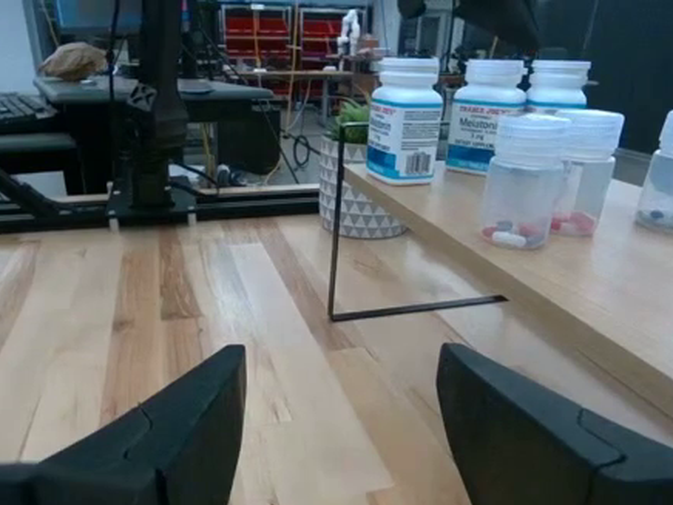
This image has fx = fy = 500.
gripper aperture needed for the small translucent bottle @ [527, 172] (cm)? 3.4 centimetres
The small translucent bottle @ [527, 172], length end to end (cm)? 6.4 centimetres
